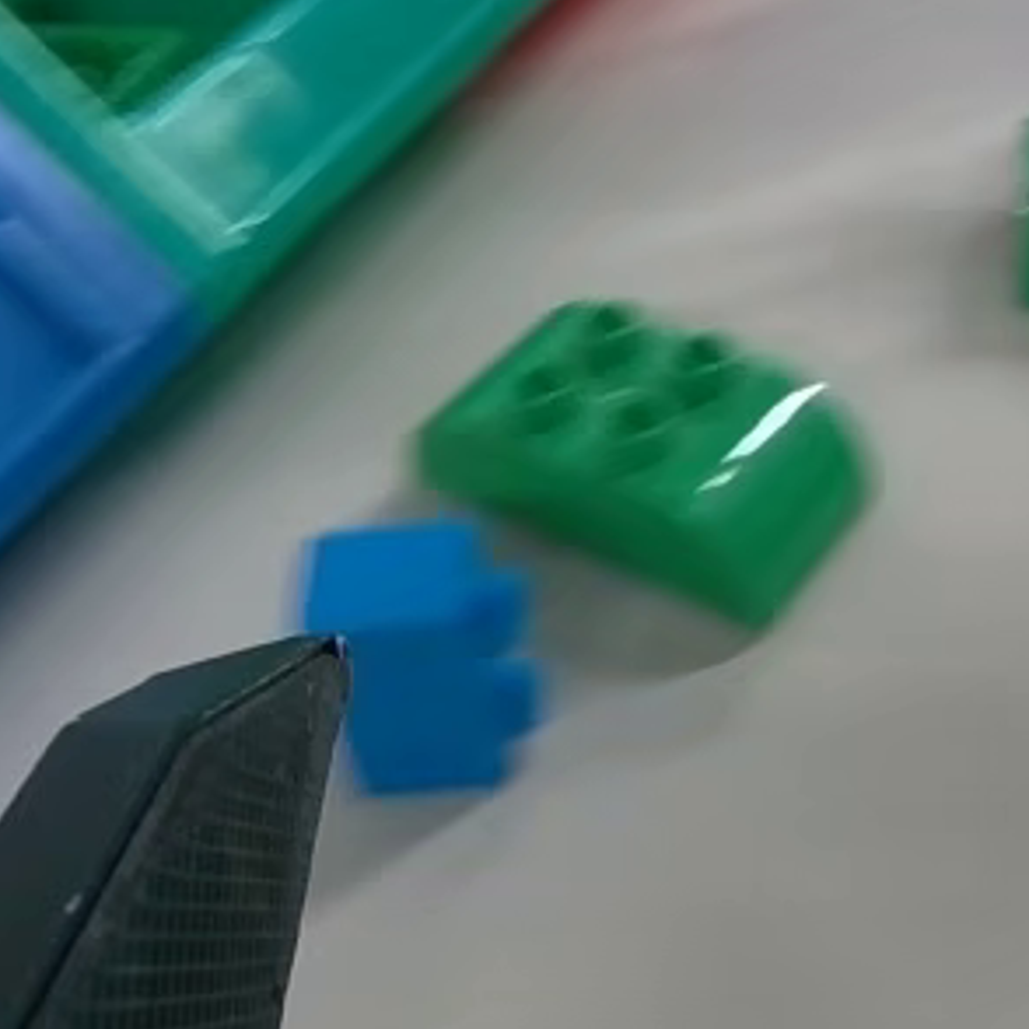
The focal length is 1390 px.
<question>The gripper is over the green brick at pixel x=659, y=446 and must go to the blue block at pixel x=425, y=617. Which way across the image should it move, left or right?
A. left
B. right</question>
<answer>A</answer>
<question>After swapping the positions of the green brick at pixel x=659, y=446 and the blue block at pixel x=425, y=617 in an editor, which side of the green brick at pixel x=659, y=446 is the blue block at pixel x=425, y=617 on, left or right?
A. left
B. right</question>
<answer>B</answer>
<question>With y measured upward from the image's bottom edge, is the y of the blue block at pixel x=425, y=617 less than the y of the green brick at pixel x=659, y=446?
A. no
B. yes</question>
<answer>B</answer>
